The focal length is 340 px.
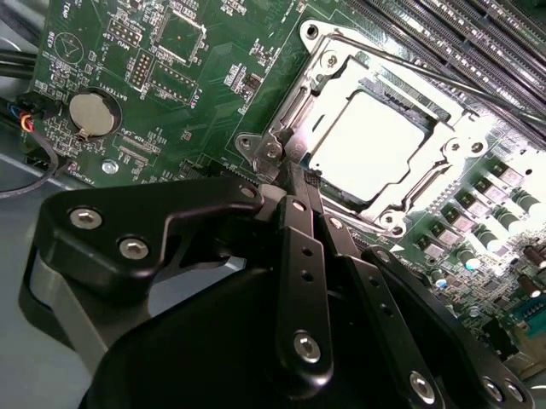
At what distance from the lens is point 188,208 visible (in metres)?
0.091

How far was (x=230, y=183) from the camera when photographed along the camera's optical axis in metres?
0.111

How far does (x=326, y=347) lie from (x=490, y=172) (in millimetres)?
146

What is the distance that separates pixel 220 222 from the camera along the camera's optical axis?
4.08 inches

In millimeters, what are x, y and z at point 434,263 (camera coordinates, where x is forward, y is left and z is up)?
(194, -94, -35)

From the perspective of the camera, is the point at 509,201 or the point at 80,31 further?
the point at 509,201

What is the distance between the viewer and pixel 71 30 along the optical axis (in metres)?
0.139

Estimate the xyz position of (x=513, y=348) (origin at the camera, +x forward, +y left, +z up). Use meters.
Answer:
(0.196, -0.142, -0.086)

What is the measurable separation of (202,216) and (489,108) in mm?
136

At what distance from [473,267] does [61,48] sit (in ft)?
0.751

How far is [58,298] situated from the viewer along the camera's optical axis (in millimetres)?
71

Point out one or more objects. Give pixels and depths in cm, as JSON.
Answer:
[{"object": "cpu cover", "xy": [444, 149], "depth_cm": 15.4}, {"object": "thin locking lever", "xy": [439, 77], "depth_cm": 14.2}]

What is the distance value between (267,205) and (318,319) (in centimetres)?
5.5

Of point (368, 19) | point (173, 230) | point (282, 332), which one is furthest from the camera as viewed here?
point (368, 19)

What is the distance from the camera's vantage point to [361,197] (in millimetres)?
165

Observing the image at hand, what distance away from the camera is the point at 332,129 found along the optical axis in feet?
0.489

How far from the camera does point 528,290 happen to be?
7.47 inches

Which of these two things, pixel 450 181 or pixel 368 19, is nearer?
pixel 368 19
